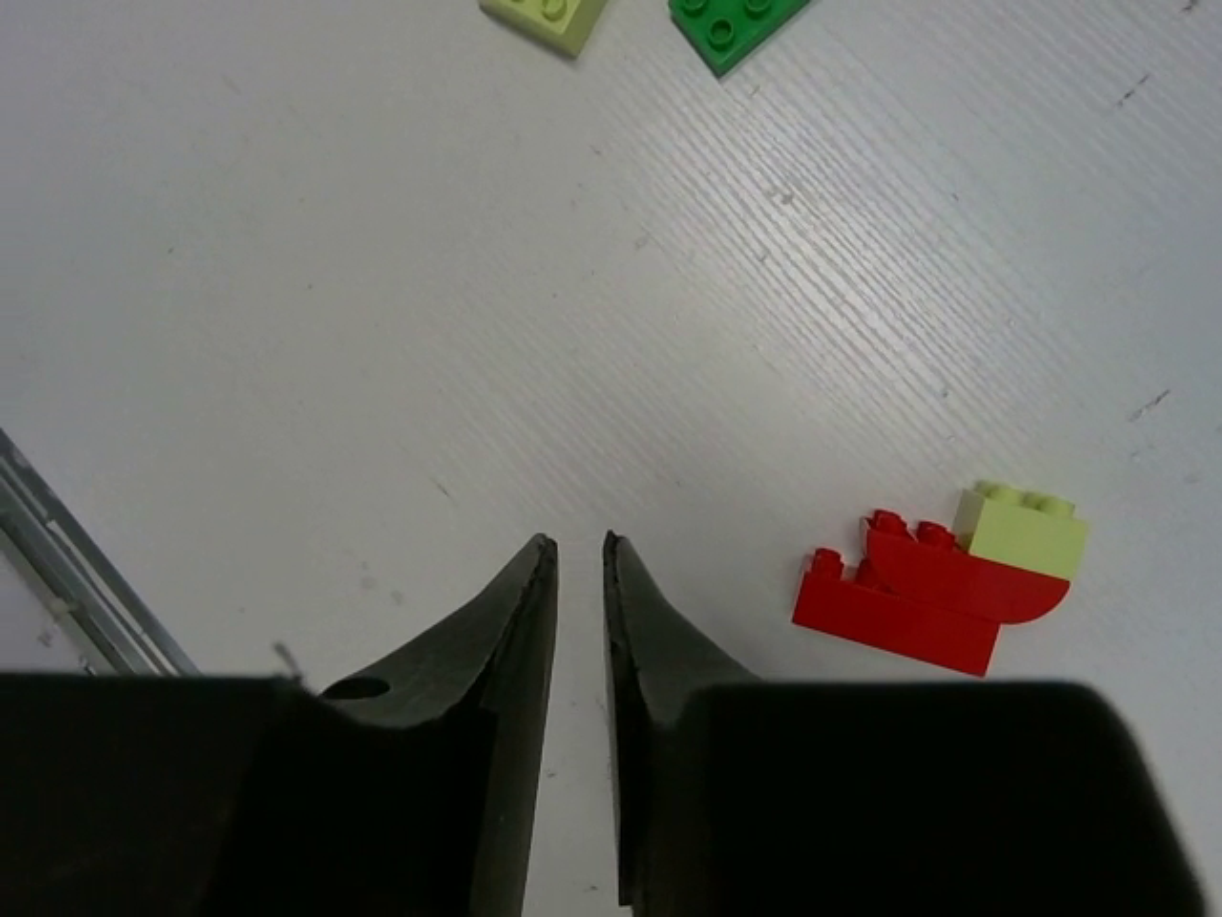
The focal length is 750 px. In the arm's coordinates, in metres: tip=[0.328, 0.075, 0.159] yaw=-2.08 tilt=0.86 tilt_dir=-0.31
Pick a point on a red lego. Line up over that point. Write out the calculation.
Red lego: pixel (927, 568)
Where the gripper would land: (679, 495)
Error right in the picture ≈ 0.086 m
Error up in the picture ≈ -0.019 m
Picture right, in the arm's axes = (cos(yaw), sin(yaw)) = (cos(-2.08), sin(-2.08)) = (-0.487, -0.873)
Picture up, in the arm's axes = (-sin(yaw), cos(yaw)) = (0.873, -0.487)
Move = error right × picture right + error up × picture up = 0.086 × (-0.487, -0.873) + (-0.019) × (0.873, -0.487) = (-0.058, -0.066) m
Goal = tip + move = (0.328, 0.075) + (-0.058, -0.066) = (0.270, 0.009) m
Length of the move = √((-0.058)² + (-0.066)²) = 0.088 m
Already lined up (within 0.02 m)? 0.088 ≥ 0.02, so no
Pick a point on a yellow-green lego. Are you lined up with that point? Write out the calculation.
Yellow-green lego: pixel (1028, 530)
Where the gripper would land: (679, 495)
Error right in the picture ≈ 0.115 m
Error up in the picture ≈ -0.005 m
Picture right, in the arm's axes = (cos(yaw), sin(yaw)) = (cos(-2.08), sin(-2.08)) = (-0.487, -0.873)
Picture up, in the arm's axes = (-sin(yaw), cos(yaw)) = (0.873, -0.487)
Move = error right × picture right + error up × picture up = 0.115 × (-0.487, -0.873) + (-0.005) × (0.873, -0.487) = (-0.060, -0.098) m
Goal = tip + move = (0.328, 0.075) + (-0.060, -0.098) = (0.268, -0.023) m
Length of the move = √((-0.060)² + (-0.098)²) = 0.115 m
Lined up (within 0.02 m)? 0.115 ≥ 0.02, so no
